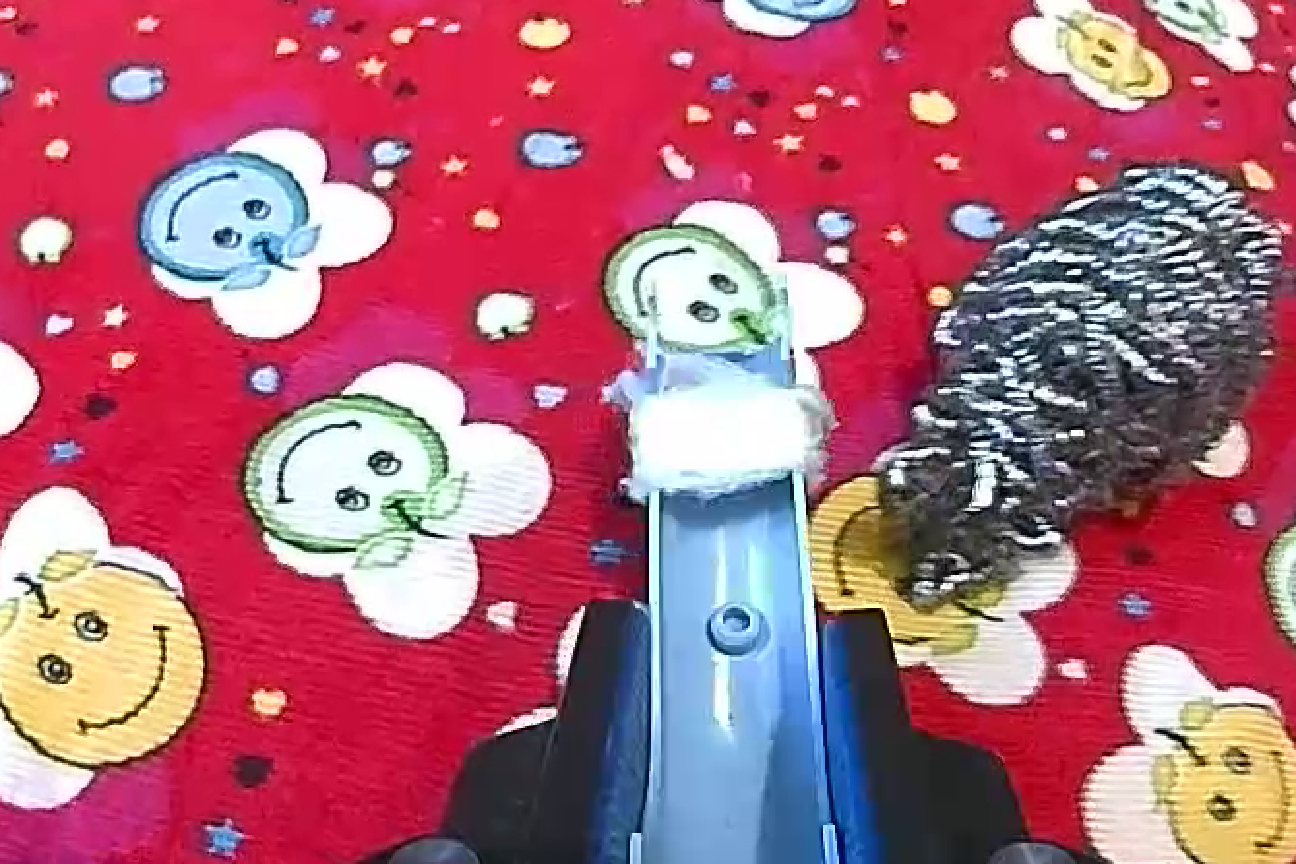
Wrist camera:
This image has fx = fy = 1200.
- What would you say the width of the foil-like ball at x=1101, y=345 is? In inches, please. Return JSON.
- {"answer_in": 1.6}
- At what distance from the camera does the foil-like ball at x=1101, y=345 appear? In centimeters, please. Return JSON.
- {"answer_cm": 14.6}
